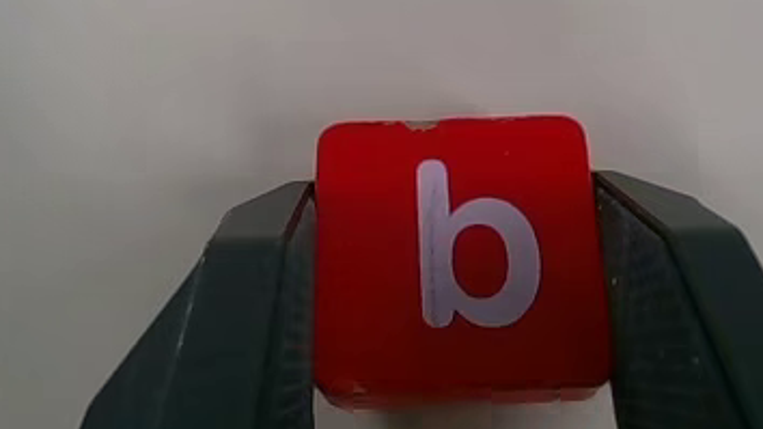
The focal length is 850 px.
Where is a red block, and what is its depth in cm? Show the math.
Position in the image: (458, 233)
Opposite edges: (453, 121), (464, 397)
Span in pixels = √((464 − 453)² + (397 − 121)²) = 276 px
Physical span ≈ 3.0 cm
Depth = focal length × physical span / span in pixels = 850 × 3.0 / 276 = 9.2 cm
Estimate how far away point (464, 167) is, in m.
0.096
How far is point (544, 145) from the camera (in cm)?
9.7
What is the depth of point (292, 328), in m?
0.073
